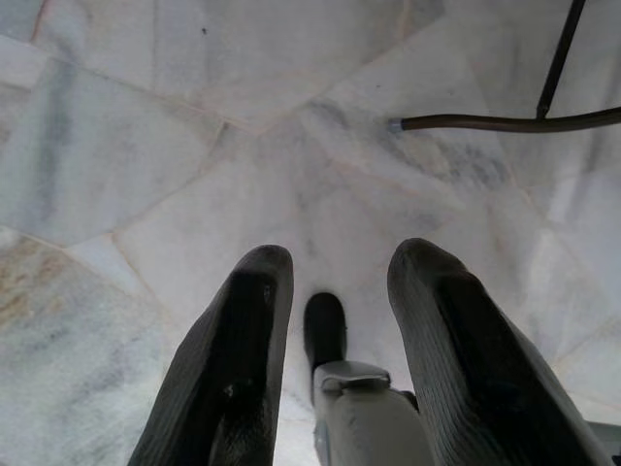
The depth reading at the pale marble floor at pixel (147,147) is seventy centimetres.
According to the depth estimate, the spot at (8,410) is sixty-four centimetres from the camera.
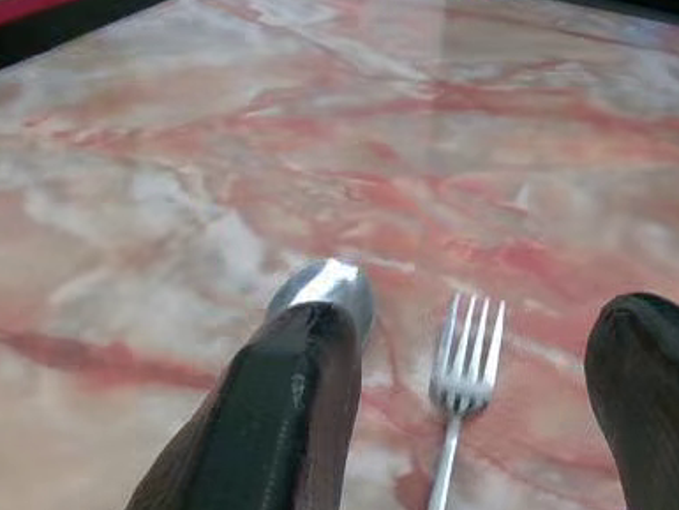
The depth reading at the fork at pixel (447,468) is twenty-three centimetres.
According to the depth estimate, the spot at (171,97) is forty-seven centimetres from the camera.
